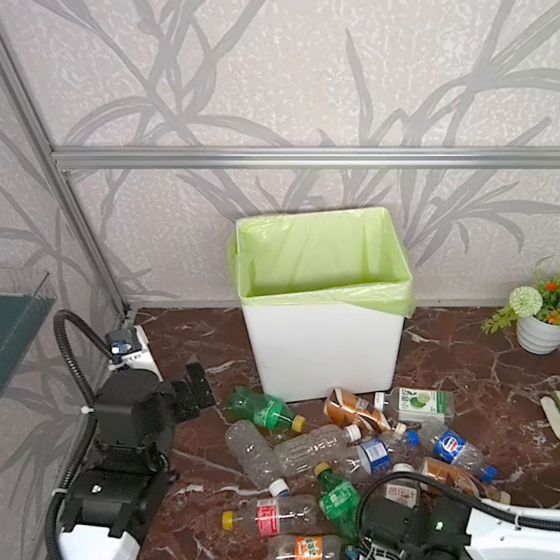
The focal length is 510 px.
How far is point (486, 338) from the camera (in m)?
1.182
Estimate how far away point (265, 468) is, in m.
0.908
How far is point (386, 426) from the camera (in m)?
0.983
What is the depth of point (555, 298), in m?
1.057
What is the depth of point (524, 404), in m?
1.063
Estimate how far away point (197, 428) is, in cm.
101.7
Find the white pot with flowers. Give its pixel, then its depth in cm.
(542, 314), 104.6 cm
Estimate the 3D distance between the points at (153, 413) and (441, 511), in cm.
34.8
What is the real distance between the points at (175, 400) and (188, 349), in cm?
52.8
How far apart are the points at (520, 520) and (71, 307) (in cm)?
97.8
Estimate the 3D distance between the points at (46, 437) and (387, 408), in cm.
66.8
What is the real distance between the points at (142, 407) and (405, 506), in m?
0.348
